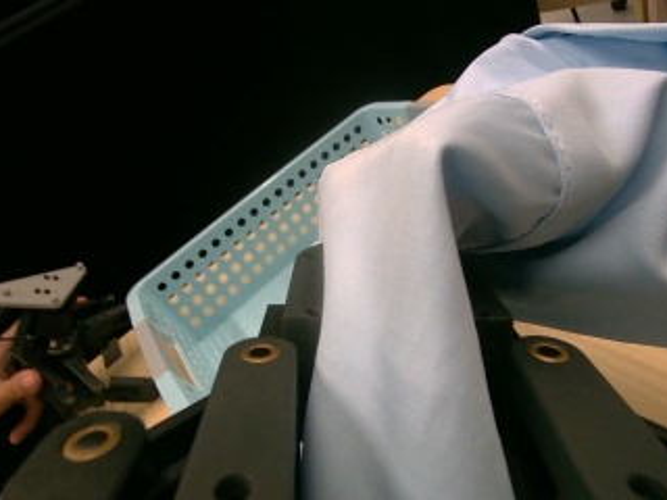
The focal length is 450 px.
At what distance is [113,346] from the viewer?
1.550 feet

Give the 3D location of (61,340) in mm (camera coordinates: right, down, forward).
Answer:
(-238, 79, 394)

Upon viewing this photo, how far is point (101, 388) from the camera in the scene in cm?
37.2

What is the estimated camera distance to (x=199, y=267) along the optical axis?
40.9 centimetres

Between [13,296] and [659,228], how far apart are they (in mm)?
408

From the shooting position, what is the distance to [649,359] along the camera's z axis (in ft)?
0.738

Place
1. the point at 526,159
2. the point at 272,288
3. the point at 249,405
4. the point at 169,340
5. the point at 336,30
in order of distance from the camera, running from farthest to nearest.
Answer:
1. the point at 336,30
2. the point at 272,288
3. the point at 169,340
4. the point at 526,159
5. the point at 249,405

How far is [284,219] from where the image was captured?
1.441ft

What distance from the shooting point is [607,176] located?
85 mm

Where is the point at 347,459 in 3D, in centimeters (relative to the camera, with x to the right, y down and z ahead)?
(0.2, 3.1, 6.6)

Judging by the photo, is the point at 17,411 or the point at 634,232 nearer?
the point at 634,232

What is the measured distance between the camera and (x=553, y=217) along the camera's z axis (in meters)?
0.088

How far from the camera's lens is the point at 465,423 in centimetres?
6.2

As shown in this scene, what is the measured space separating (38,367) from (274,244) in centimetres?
22.2

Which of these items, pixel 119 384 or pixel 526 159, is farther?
pixel 119 384

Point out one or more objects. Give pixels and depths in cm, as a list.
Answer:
- fabric (570,188): 8.5 cm
- basket (249,259): 43.0 cm

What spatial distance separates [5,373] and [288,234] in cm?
26.8

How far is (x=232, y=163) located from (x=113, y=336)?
31.61 inches
